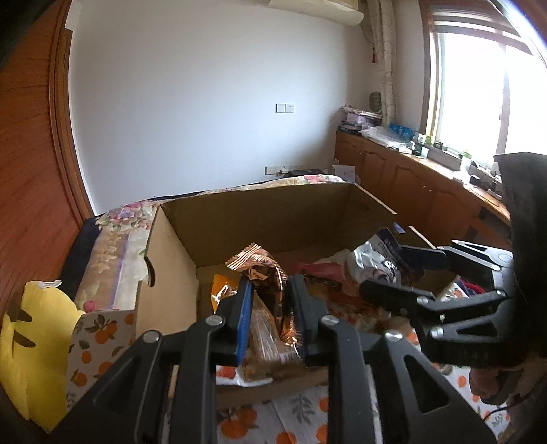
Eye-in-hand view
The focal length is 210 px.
point (431, 219) camera range = 1147 mm
point (216, 96) range from camera = 1448 mm
distance to point (205, 104) minus distance to point (427, 346) = 1391 mm
measured depth of point (138, 267) = 627 mm
camera-to-point (369, 362) distance = 64 mm
